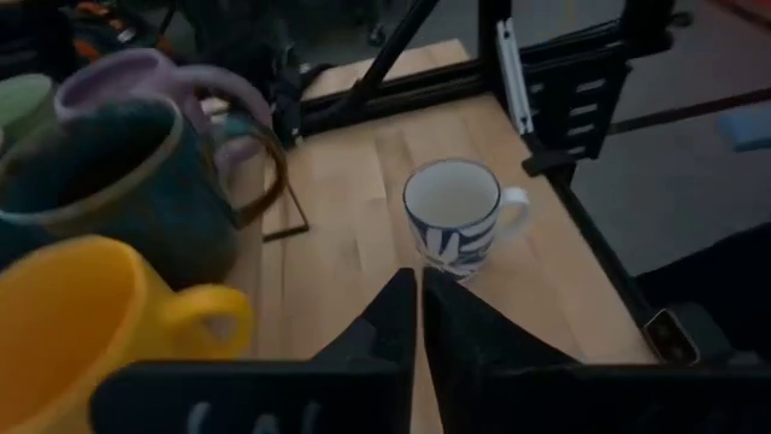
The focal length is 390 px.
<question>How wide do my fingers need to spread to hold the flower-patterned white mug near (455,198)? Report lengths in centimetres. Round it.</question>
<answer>roughly 9 cm</answer>
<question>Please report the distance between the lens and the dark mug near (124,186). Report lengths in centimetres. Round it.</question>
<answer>Looks like 18 cm.</answer>
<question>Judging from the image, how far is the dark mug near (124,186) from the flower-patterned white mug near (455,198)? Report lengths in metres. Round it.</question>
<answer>They're about 0.25 m apart.</answer>
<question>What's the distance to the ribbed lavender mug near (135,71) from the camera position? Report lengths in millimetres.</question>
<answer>That's 279 mm.</answer>
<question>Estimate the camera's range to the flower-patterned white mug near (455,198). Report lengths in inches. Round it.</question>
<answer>About 14 in from the camera.</answer>
